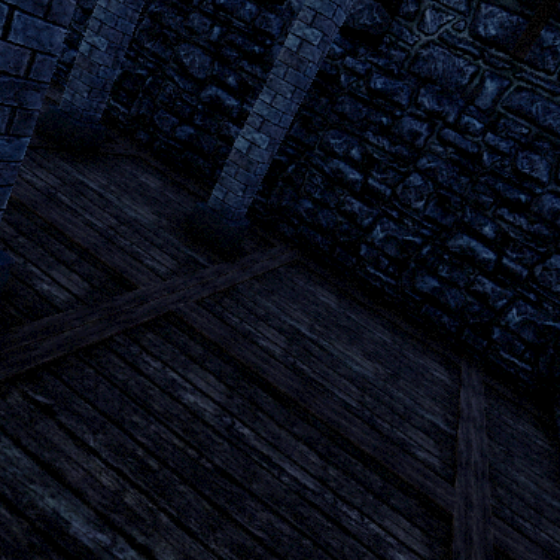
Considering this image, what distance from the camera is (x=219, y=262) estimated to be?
215 inches

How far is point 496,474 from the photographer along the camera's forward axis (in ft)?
14.1

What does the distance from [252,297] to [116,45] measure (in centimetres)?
366

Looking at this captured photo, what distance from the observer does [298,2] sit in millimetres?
7333

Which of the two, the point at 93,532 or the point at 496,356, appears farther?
the point at 496,356

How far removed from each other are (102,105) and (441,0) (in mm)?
4955

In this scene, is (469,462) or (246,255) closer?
(469,462)

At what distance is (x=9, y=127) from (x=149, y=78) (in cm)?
616

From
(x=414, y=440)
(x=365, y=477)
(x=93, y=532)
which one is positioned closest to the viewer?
(x=93, y=532)

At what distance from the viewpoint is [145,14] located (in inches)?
324

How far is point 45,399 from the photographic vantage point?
275 centimetres

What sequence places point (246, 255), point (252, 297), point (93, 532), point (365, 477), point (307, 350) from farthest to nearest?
point (246, 255) > point (252, 297) > point (307, 350) > point (365, 477) > point (93, 532)

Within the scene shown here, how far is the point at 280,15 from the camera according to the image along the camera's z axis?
7366mm

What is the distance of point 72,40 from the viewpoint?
885cm

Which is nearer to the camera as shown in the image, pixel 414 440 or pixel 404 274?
pixel 414 440

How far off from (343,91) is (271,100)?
2.18 metres

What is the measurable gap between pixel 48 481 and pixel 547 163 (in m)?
6.59

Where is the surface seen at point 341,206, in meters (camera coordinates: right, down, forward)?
(0.96, -1.13, 7.10)

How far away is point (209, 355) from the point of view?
382cm

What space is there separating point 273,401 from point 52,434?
1565 mm

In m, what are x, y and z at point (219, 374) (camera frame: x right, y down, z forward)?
(-0.43, 0.69, 3.67)

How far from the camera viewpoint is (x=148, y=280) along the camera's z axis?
4.30 metres

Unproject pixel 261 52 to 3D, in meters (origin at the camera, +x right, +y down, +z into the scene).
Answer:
(-0.27, -3.59, 7.32)
